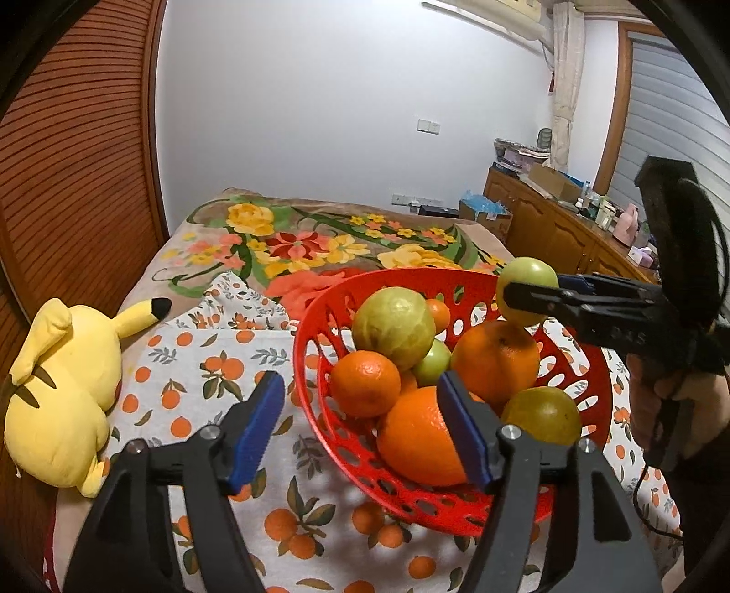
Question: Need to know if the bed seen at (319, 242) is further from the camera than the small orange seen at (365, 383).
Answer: yep

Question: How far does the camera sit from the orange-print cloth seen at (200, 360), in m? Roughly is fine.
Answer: Around 0.25 m.

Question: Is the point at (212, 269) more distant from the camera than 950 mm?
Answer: nope

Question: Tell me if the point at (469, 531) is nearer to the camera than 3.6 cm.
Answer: nope

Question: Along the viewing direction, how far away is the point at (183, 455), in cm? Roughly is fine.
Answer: Around 6 cm.

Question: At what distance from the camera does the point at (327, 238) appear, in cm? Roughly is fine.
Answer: Close to 105 cm.

